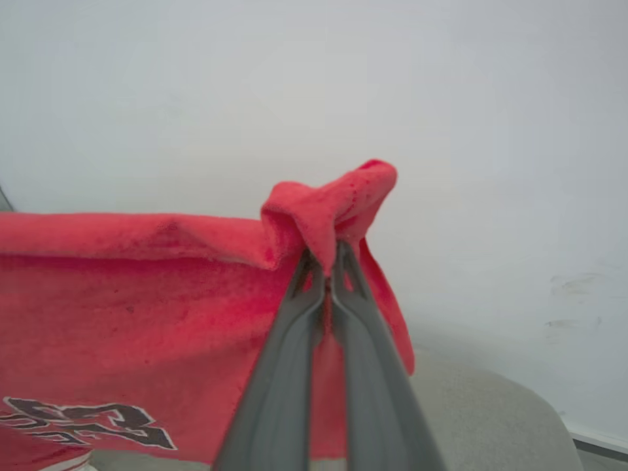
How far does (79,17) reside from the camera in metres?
0.513

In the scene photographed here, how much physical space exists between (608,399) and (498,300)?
34.5 cm

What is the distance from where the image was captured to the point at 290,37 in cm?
44.0

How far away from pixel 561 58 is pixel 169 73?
0.560 meters

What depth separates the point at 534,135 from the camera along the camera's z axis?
415 mm

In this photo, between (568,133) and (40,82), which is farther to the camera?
(40,82)

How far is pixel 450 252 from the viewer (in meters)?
0.544

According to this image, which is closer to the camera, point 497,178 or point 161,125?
point 497,178

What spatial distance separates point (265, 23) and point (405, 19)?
19.0 centimetres

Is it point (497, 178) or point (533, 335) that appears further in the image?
point (533, 335)

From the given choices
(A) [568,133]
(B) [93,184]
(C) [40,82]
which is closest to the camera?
(A) [568,133]

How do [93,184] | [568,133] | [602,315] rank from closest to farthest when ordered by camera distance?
[568,133] → [602,315] → [93,184]

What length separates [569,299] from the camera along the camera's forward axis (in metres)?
0.524

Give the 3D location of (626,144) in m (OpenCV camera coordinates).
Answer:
(0.406, -0.118, 0.387)

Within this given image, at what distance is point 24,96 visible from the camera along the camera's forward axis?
636 mm

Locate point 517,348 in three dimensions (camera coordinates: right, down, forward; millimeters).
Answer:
(398, 222, 608)

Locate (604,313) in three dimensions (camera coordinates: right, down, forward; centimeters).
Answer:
(49.8, 13.4, 51.7)

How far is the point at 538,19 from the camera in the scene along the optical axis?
35.1cm

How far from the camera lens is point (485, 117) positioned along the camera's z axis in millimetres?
422

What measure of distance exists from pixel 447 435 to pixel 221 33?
631 millimetres

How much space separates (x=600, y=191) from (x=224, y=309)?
53.7cm

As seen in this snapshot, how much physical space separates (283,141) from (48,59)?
471mm

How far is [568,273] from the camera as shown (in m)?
0.499
